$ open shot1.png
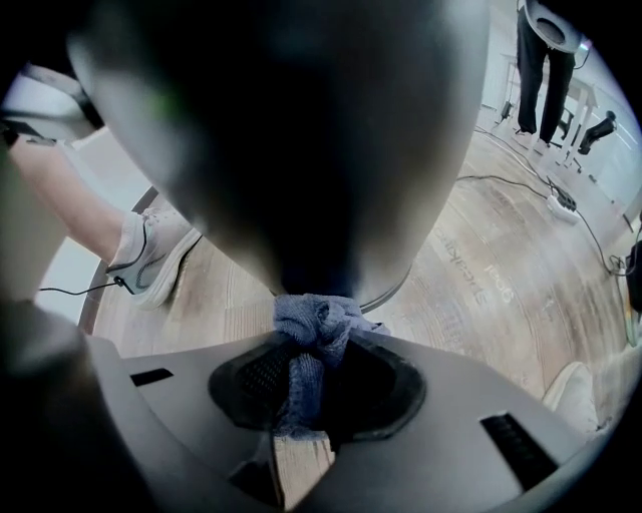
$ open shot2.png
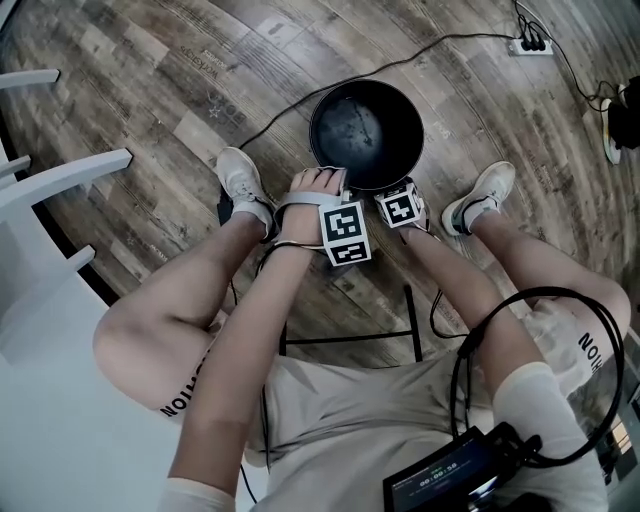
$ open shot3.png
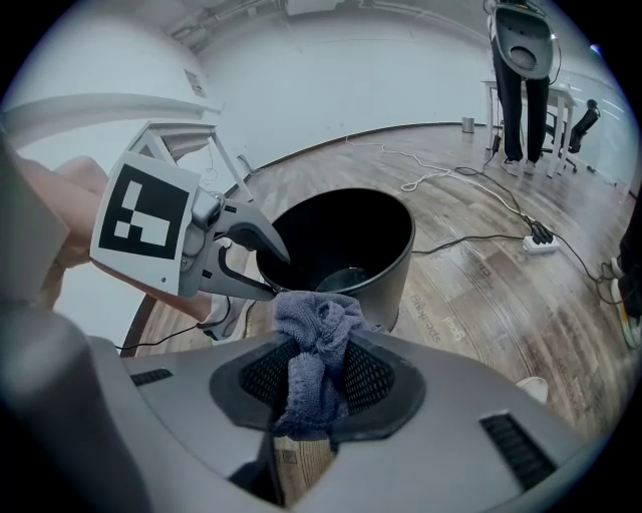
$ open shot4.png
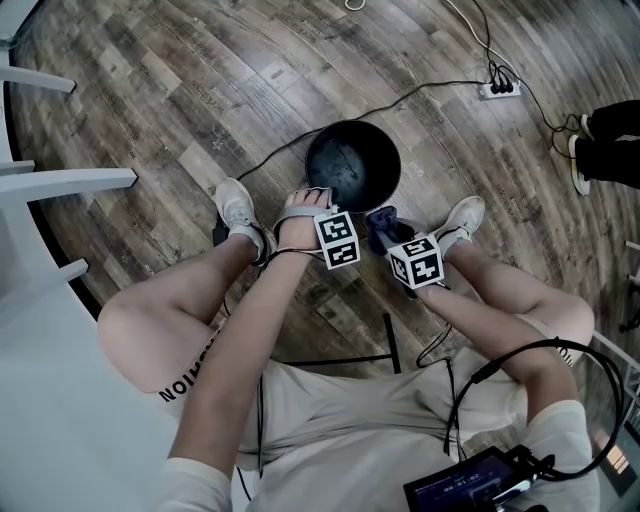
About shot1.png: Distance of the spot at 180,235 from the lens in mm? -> ~254 millimeters.
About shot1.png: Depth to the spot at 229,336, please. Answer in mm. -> ~169 millimeters.
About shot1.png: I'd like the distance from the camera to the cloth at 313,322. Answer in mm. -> ~98 millimeters.
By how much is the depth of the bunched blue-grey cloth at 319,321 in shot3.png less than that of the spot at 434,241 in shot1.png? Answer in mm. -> 87 millimeters.
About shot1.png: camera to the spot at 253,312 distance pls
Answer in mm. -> ~182 millimeters.
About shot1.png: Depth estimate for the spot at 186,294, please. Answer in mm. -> ~219 millimeters.
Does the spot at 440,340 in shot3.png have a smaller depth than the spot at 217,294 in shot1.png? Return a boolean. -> False
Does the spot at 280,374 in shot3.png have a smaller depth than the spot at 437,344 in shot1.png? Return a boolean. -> True
